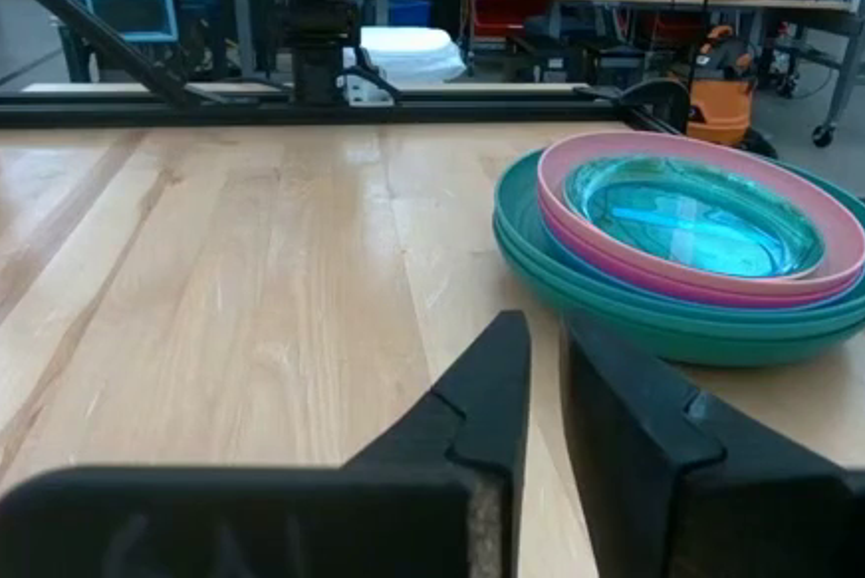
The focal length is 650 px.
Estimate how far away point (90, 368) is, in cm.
33.6
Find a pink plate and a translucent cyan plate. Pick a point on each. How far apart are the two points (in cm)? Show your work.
Pink plate: at (586, 147), depth ≈ 45.8 cm
Translucent cyan plate: at (675, 207), depth ≈ 43.7 cm
Gap across the image ≈ 7.1 cm
Depth gap = 45.8 - 43.7 = 2.1 cm
Total distance = √(gap across the image² + depth gap²) = √(7.1² + 2.1²) = 7.4 cm
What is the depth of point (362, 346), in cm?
36.4
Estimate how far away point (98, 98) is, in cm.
70.0
